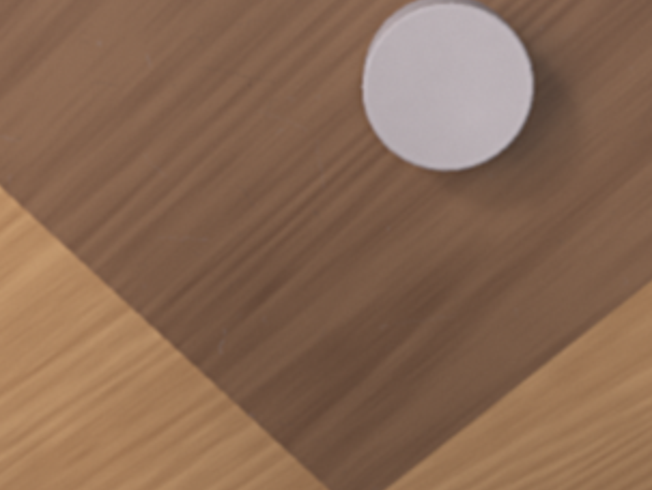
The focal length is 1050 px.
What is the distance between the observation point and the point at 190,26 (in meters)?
0.365

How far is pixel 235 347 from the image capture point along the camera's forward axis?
40.9 cm

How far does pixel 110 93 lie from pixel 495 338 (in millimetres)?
170

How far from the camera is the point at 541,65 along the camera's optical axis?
0.363 m

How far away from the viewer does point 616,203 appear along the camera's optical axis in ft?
1.248

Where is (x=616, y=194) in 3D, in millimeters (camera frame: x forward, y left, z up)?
(379, -106, 18)

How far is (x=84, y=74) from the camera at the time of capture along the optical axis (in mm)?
374

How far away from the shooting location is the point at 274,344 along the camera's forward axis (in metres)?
0.408

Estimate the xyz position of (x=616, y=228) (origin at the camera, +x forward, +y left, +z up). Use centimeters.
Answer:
(38.4, -10.7, 0.6)

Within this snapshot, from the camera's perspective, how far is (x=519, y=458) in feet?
1.384

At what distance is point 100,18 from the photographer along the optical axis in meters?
0.366
